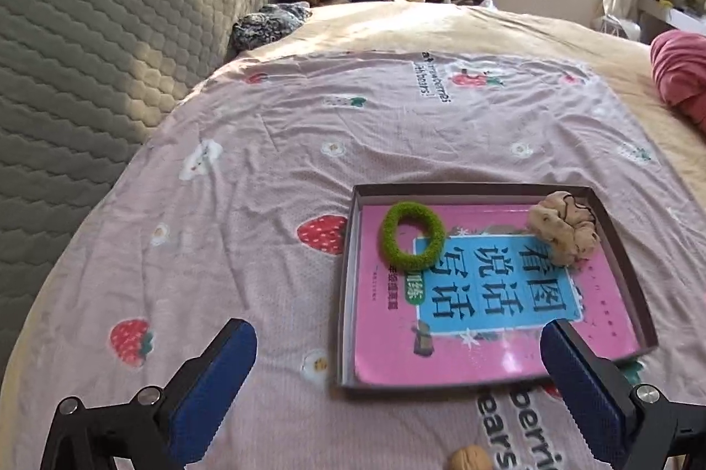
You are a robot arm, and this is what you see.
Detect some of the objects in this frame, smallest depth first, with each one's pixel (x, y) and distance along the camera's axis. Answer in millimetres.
1. pink book: [478, 316]; 312 mm
2. beige scrunchie: [567, 225]; 319 mm
3. green fuzzy ring: [431, 224]; 367 mm

